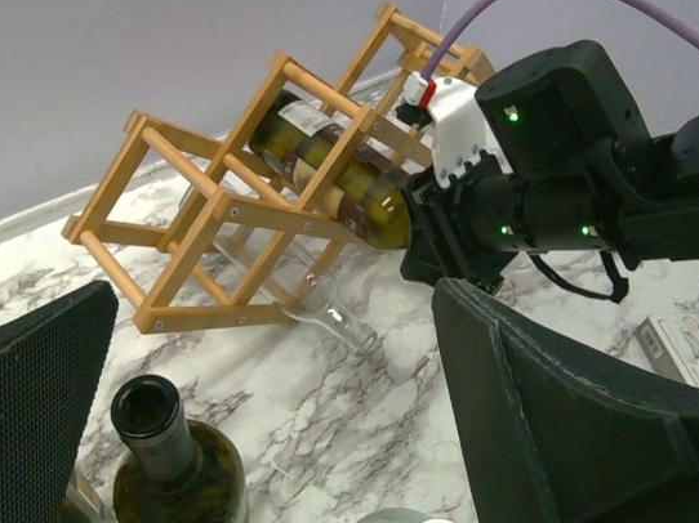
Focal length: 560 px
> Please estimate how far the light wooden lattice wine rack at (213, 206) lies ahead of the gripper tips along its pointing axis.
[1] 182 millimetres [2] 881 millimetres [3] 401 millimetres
1
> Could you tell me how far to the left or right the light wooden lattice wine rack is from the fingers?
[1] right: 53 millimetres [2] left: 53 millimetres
2
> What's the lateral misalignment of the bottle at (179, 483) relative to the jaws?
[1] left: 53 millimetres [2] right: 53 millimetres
1
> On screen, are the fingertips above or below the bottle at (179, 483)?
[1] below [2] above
2
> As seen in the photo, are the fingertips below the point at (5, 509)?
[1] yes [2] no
2
